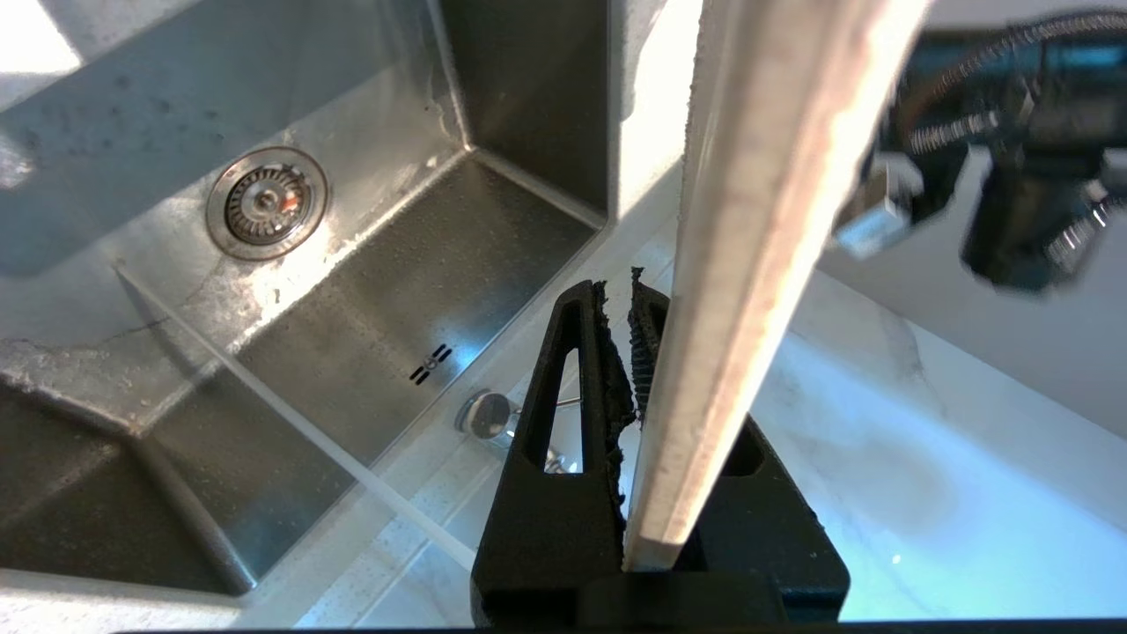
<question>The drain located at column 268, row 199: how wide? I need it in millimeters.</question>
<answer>around 115 mm</answer>
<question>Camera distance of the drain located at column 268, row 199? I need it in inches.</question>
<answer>around 20.5 in</answer>
